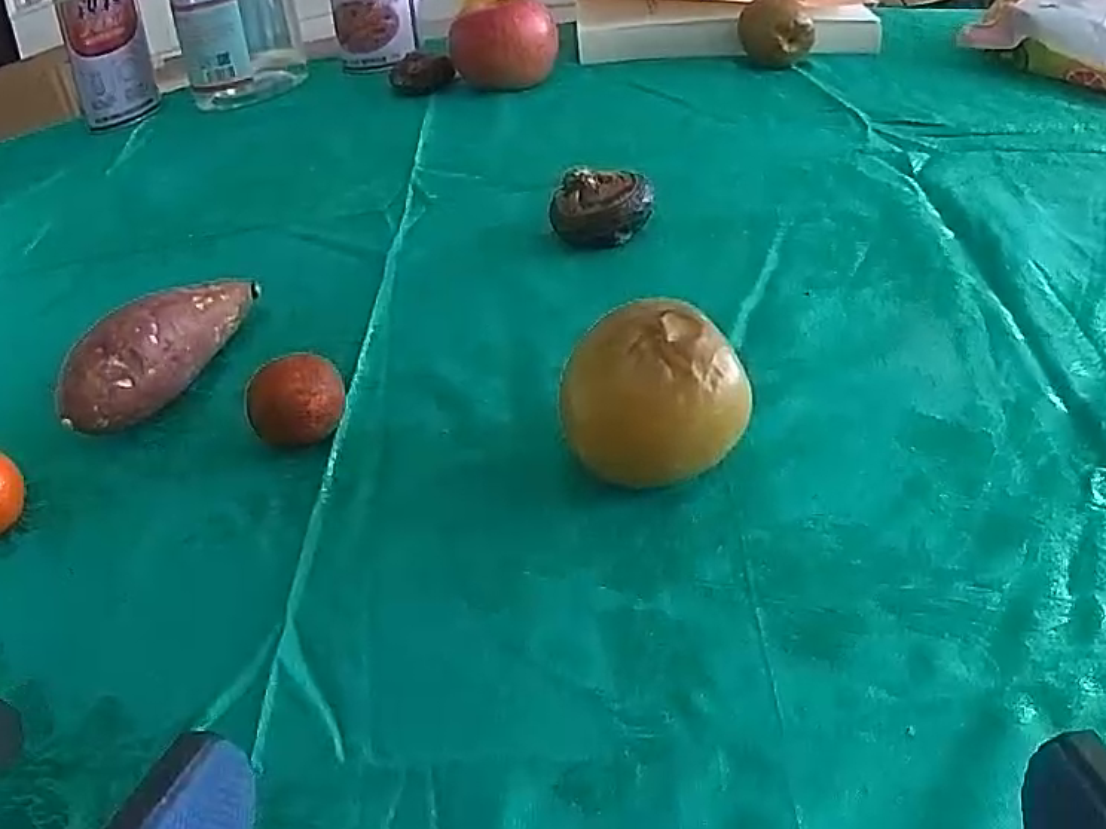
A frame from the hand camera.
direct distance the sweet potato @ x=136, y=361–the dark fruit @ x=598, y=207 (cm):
18.4
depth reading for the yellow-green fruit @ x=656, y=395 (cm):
23.3
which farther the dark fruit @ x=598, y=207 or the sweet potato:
dark fruit
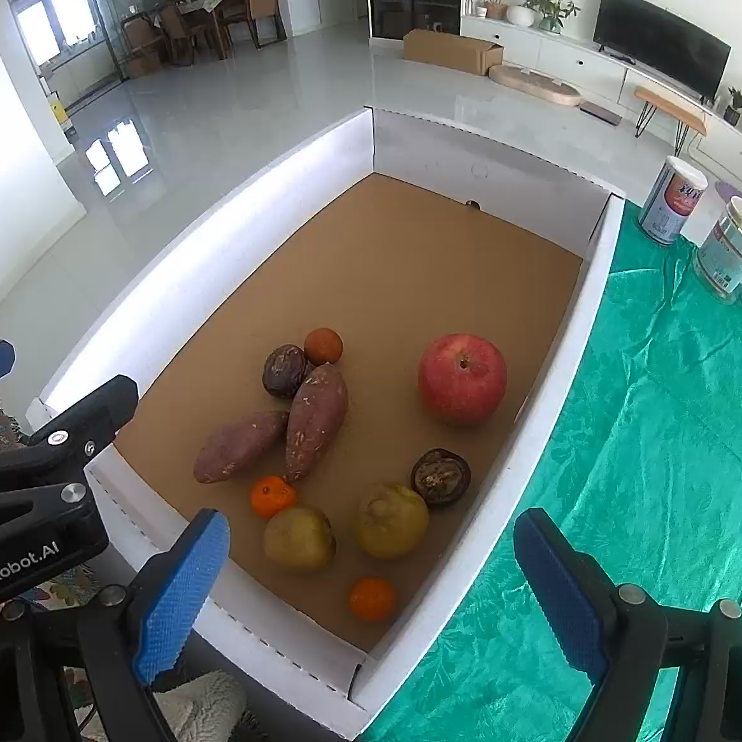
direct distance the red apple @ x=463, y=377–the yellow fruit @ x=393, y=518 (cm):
10.5
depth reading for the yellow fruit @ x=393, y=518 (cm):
23.2
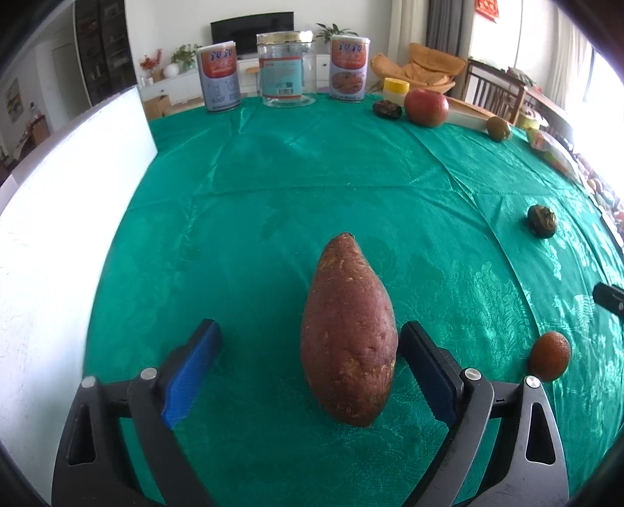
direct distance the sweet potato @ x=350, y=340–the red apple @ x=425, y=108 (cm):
33.3
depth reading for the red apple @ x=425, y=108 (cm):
26.0
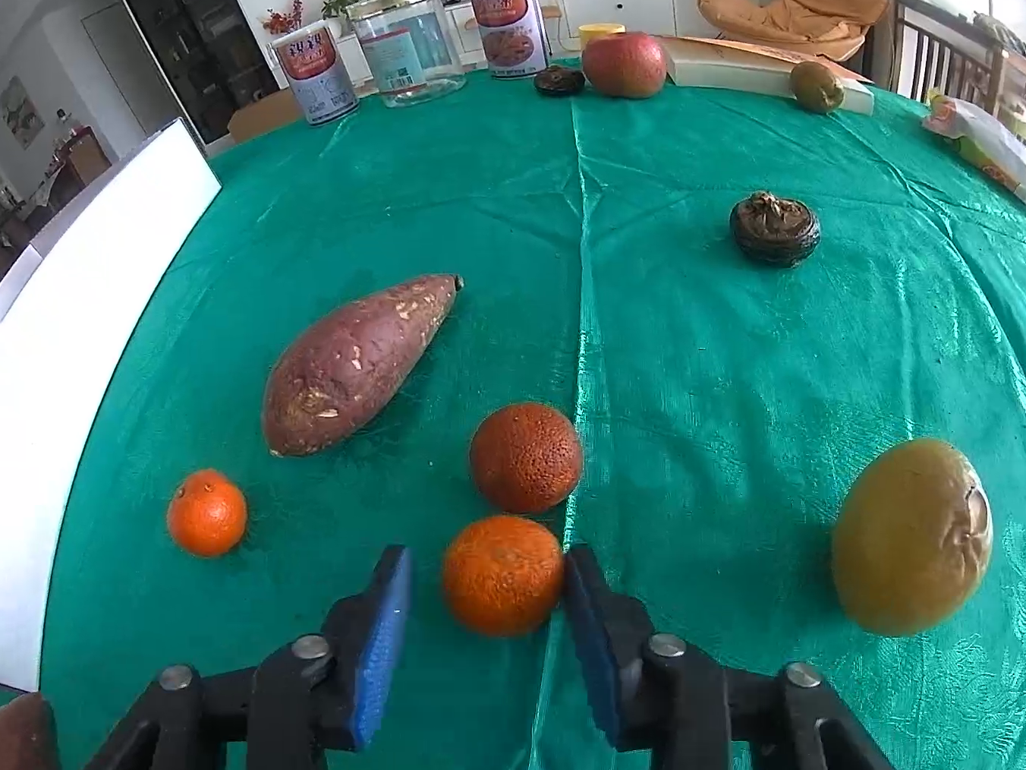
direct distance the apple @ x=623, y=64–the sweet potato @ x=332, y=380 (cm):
32.1
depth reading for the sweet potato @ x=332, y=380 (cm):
14.4
